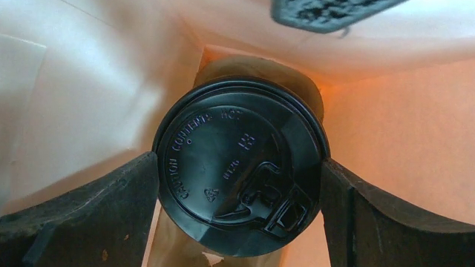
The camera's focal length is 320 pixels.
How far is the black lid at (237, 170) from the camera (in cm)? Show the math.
Actual span ≈ 8.3 cm
Edges: (221, 253), (255, 78)
Span in the image = sqrt((255 - 221)^2 + (253 - 78)^2) = 178 px
Distance = focal length * actual span / span in the image = 320 * 8.3 / 178 = 14.9 cm
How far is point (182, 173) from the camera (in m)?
0.146
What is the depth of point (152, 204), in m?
0.138
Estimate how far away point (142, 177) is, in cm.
12.6
